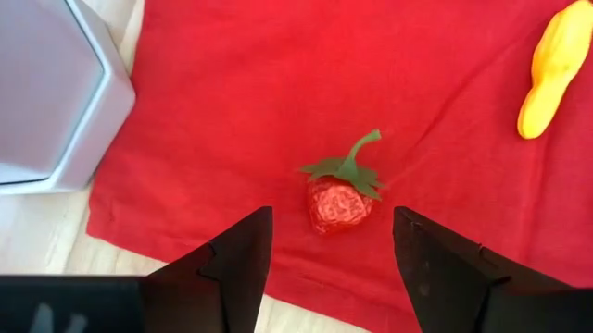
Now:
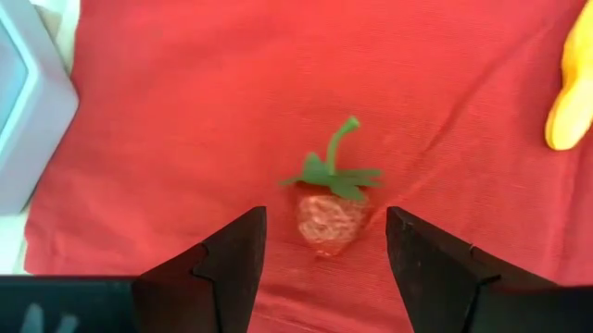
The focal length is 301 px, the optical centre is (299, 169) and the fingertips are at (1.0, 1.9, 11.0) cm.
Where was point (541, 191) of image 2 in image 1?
[514, 173]
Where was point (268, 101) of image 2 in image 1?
[291, 100]
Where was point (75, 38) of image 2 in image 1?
[136, 46]
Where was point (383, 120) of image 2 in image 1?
[384, 116]
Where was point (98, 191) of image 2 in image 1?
[149, 170]
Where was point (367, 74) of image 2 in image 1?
[373, 79]
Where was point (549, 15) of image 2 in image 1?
[522, 30]
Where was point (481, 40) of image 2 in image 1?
[467, 50]
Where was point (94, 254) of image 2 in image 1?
[144, 221]
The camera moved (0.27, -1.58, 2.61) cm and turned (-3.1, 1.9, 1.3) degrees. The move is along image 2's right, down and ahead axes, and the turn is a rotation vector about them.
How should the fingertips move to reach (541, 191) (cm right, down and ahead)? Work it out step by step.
Match in image 1: (514, 173)
Lens distortion: small
With the camera's turn undone = (514, 173) rotated by (3.1, -1.9, -1.3) degrees = (499, 152)
Shift in x = 499 - 541 = -42 px
Pixels from centre = 499 - 299 = 200 px
Depth = (focal length · move right - pixels from centre · move ahead) / shift = (301 · 0.27 - 200 · 2.61) / (-42) = (81.27 - 522) / (-42) = -440.73 / (-42) = 10.5 cm
Right of the camera ≈ 8.6 cm
Down from the camera ≈ 0.8 cm
Offset = (right, down, depth) - fingertips = (8.6, 0.8, 10.5) - (1.0, 1.9, 11.0) = (7.6, -1.1, -0.5) cm
Between the fingers? no
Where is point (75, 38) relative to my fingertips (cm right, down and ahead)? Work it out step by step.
Match in image 1: (136, 46)
Lens distortion: small
With the camera's turn undone = (136, 46) rotated by (3.1, -1.9, -1.3) degrees = (116, 28)
Shift in x = 116 - 75 = 41 px
Pixels from centre = 116 - 299 = -183 px
Depth = (focal length · move right - pixels from centre · move ahead) / shift = (301 · 0.27 - (-183) · 2.61) / 41 = (81.27 - (-477.63)) / 41 = 558.9 / 41 = 13.6 cm
Right of the camera = (x - centre x) · depth / focal length = (75 - 299) · 13.6 / 301 = -10.1 cm
Down from the camera = (y - centre y) · depth / focal length = (38 - 169) · 13.6 / 301 = -5.9 cm
Offset = (right, down, depth) - fingertips = (-10.1, -5.9, 13.6) - (1.0, 1.9, 11.0) = (-11.1, -7.8, 2.6) cm
Between the fingers? no
